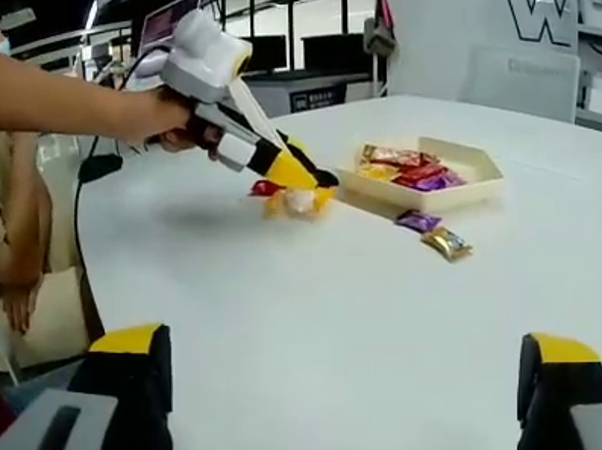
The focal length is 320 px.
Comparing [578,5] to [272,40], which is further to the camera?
[272,40]

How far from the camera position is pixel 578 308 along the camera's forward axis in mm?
168

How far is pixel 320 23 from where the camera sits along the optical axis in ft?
11.610

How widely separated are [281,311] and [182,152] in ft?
1.623

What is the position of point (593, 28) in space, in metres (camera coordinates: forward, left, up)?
(0.980, -1.661, 1.100)

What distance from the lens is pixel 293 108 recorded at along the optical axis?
7.392ft

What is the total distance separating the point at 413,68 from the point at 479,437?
2.849m

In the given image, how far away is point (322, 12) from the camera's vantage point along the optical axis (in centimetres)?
345.8

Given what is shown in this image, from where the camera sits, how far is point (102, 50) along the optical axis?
428.7 cm

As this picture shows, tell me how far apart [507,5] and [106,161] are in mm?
2803

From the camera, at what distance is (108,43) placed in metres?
4.330

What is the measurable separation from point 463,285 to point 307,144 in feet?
1.411

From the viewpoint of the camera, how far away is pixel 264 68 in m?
2.616

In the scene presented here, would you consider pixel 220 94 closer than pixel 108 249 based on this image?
Yes

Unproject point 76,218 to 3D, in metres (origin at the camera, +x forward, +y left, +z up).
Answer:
(0.369, 0.316, -0.001)

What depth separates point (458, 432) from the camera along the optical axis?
0.402 feet

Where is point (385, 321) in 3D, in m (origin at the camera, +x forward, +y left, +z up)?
(0.201, -0.055, -0.065)

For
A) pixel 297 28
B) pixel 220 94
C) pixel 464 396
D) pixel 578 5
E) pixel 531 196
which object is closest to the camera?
pixel 464 396

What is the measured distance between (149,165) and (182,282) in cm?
38.2

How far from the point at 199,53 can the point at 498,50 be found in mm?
1169

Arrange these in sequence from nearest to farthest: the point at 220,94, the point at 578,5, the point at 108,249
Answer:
the point at 220,94, the point at 108,249, the point at 578,5

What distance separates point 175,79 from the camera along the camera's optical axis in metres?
0.248

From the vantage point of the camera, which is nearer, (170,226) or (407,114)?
(170,226)
